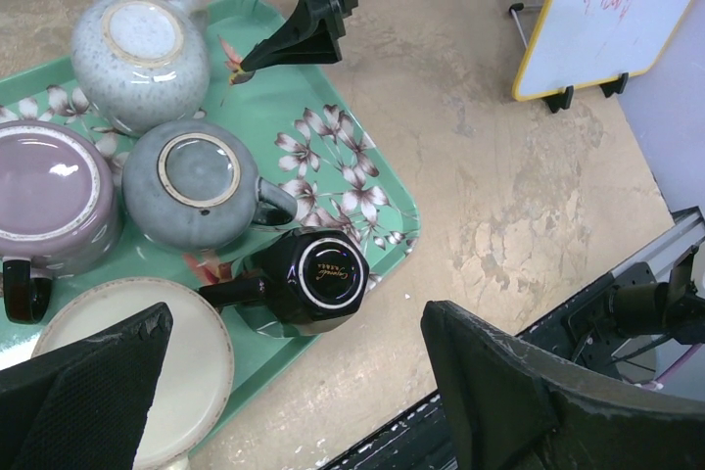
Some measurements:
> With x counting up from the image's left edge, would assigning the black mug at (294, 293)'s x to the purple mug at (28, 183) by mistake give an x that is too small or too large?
too large
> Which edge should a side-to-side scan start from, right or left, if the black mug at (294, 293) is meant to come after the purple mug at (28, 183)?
left
